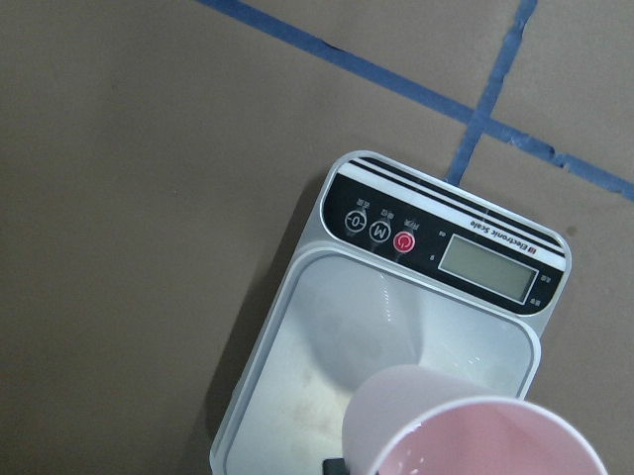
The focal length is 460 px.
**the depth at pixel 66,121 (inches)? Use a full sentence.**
The z-distance from the camera to pixel 66,121 is 10.1 in.

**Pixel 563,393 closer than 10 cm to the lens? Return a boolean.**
false

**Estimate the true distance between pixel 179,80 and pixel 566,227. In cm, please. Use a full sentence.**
Going straight from pixel 179,80 to pixel 566,227 covers 24.4 cm.

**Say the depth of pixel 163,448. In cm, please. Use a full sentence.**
Measured from the camera, pixel 163,448 is 27.7 cm away.

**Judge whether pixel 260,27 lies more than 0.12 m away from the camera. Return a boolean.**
true

